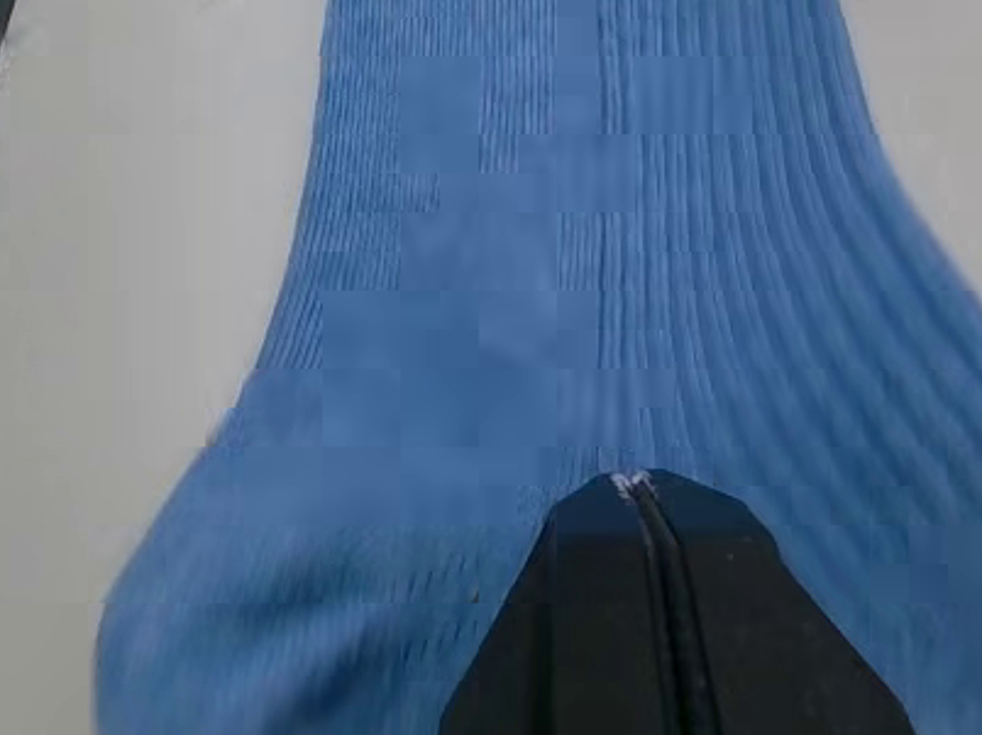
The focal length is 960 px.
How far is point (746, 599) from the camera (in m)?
0.070
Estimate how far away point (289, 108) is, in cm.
14.1
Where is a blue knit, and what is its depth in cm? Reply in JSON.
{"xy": [609, 230], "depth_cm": 11.9}
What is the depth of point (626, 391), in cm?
10.8
